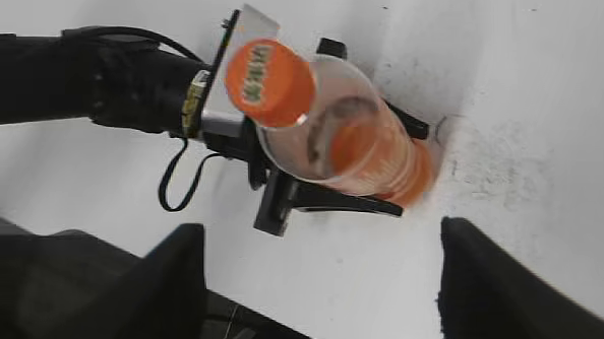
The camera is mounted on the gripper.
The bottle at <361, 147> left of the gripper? No
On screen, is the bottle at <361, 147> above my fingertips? Yes.
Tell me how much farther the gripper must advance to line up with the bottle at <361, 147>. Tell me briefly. Still 4.0 inches.
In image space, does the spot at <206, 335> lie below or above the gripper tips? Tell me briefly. The spot at <206, 335> appears below the gripper tips in the picture.
